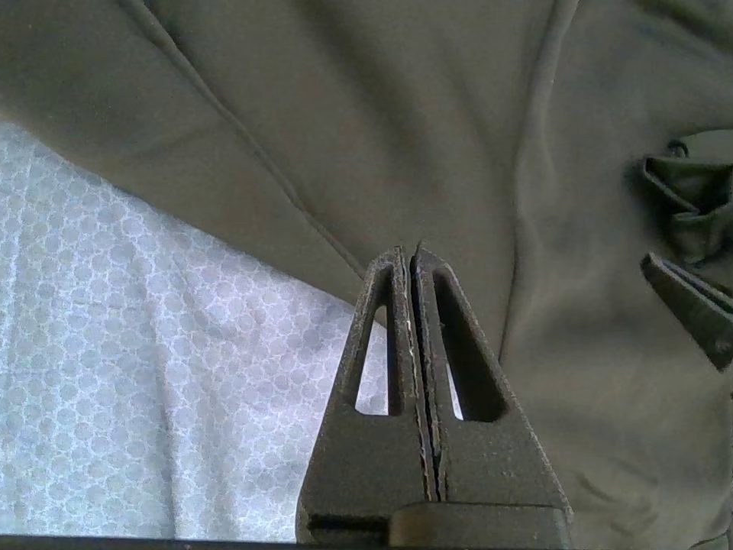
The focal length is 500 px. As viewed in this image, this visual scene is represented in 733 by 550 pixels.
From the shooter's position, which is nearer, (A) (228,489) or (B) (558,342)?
(A) (228,489)

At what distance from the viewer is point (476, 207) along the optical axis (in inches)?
9.50

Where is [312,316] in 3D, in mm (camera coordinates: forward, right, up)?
(224, -24, -19)

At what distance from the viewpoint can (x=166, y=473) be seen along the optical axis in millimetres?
197

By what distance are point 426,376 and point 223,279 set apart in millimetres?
136

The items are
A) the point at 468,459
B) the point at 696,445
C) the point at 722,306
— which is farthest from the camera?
the point at 696,445

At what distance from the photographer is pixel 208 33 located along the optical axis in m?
0.192

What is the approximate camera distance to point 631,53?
31.1 cm

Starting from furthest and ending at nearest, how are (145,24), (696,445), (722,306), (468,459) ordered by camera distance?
(696,445)
(722,306)
(145,24)
(468,459)

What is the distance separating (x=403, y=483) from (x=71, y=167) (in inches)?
7.63

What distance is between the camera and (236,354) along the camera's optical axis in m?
0.204

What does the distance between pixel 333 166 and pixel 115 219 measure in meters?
0.091

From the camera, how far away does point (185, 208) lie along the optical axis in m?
0.192

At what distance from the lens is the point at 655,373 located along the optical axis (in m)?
0.333

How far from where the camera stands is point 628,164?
316mm

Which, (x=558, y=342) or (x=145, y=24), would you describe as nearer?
(x=145, y=24)

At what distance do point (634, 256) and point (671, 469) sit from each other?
0.502ft

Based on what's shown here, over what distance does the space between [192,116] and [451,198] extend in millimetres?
119

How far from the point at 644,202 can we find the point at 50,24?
1.090 ft

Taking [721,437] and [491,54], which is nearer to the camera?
[491,54]

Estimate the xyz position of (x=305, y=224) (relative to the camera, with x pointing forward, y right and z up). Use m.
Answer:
(0.205, -0.025, 0.021)

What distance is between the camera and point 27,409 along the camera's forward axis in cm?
19.4

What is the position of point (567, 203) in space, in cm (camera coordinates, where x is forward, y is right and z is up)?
(29.0, 11.7, 4.2)
